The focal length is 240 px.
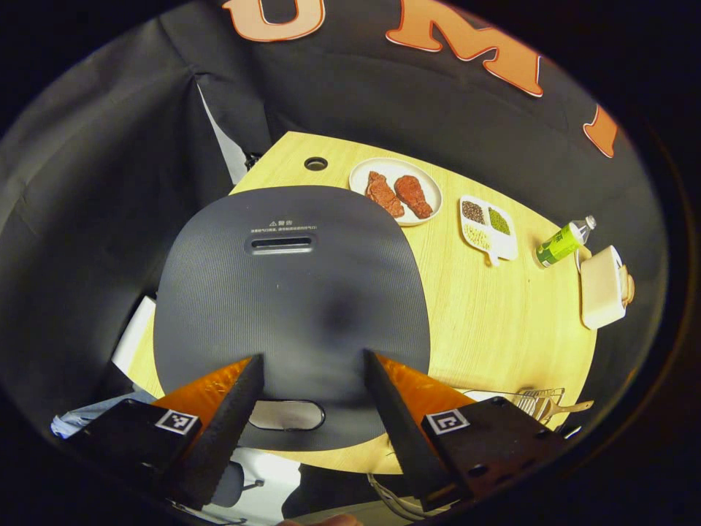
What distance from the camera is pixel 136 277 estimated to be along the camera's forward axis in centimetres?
59.8

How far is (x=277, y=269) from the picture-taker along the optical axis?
0.598ft

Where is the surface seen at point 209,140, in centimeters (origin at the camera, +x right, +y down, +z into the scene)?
(-54.8, -57.8, 69.6)

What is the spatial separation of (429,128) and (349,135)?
0.24m

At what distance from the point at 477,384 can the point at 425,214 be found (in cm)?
40.1

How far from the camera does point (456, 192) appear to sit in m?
0.53

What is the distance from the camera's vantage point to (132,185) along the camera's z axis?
438mm

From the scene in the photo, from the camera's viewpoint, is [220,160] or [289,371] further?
[220,160]

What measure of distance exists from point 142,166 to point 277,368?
0.78 meters

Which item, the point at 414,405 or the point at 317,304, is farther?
the point at 317,304

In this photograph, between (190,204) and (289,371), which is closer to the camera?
(289,371)

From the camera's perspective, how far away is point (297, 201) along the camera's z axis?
213mm

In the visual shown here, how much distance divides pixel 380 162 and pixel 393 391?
0.56 m

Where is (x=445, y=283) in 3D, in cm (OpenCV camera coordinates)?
(18.2, 4.2, 41.9)

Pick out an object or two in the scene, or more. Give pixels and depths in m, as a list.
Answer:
- dark grey rice cooker [288, 307]: 0.170 m
- pale oval button [286, 415]: 0.136 m

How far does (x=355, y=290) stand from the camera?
183 millimetres

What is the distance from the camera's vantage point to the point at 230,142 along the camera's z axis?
2.574 feet

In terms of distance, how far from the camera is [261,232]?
7.65 inches
